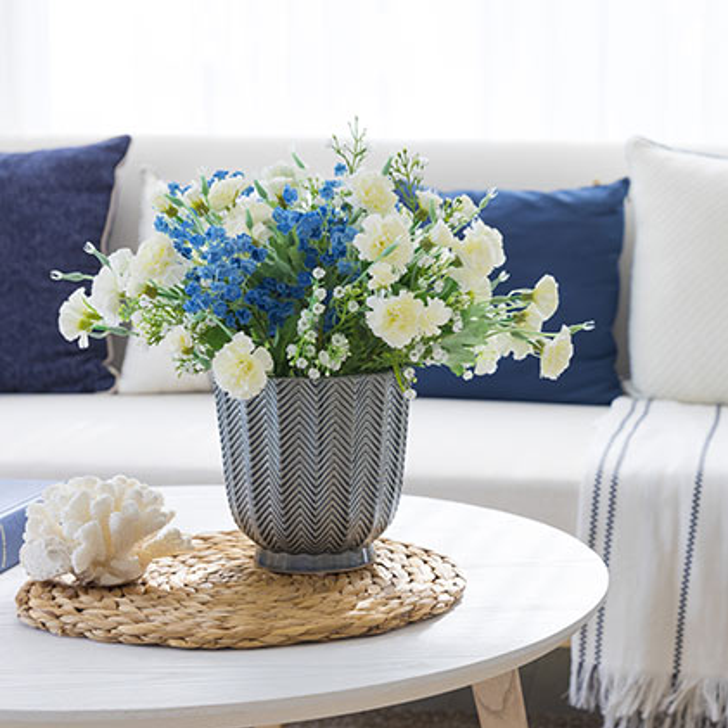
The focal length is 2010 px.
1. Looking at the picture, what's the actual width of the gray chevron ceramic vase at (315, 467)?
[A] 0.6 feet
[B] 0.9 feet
A
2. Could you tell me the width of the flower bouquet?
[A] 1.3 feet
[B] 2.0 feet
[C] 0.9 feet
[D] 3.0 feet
A
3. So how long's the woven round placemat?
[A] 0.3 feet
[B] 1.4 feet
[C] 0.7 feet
B
